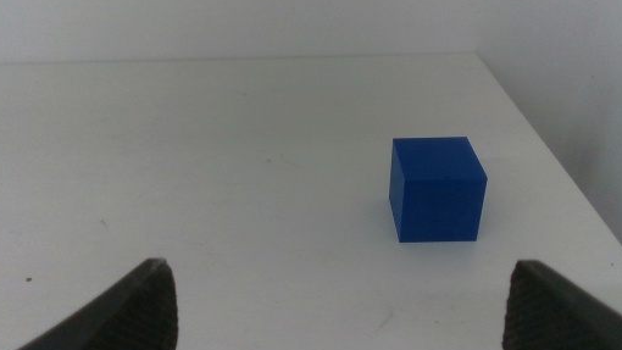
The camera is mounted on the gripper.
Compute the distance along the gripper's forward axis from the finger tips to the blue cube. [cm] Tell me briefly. Roughly 21.7 cm.
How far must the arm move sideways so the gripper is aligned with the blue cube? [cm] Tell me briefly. Roughly 6.9 cm right.
